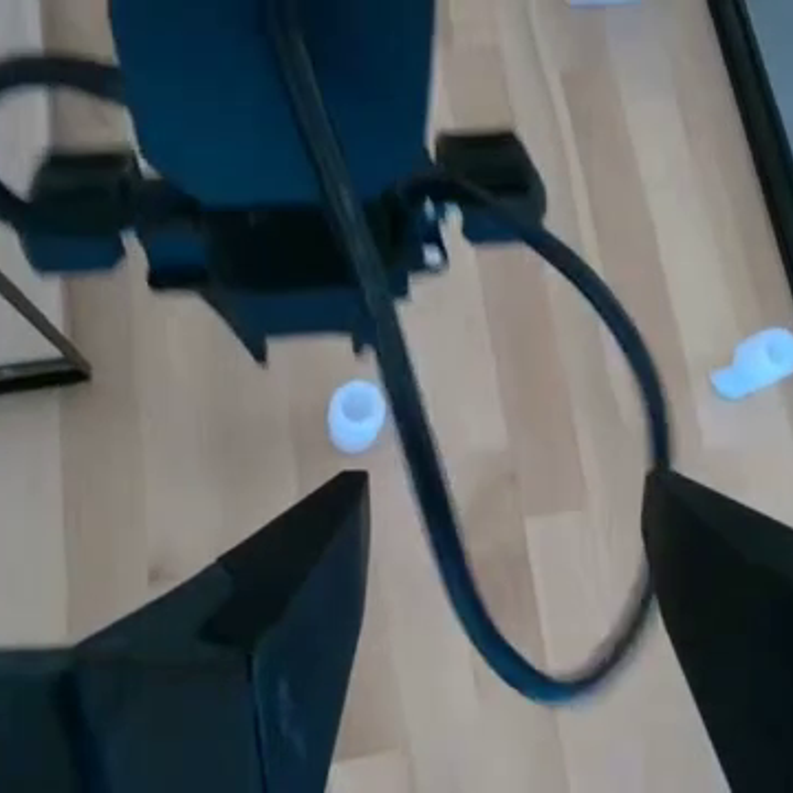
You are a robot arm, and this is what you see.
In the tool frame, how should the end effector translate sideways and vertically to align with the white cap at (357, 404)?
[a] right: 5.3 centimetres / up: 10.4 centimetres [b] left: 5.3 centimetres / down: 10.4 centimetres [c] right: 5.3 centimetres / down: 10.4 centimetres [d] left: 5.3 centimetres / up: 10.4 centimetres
b
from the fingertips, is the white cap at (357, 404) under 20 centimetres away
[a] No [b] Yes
a
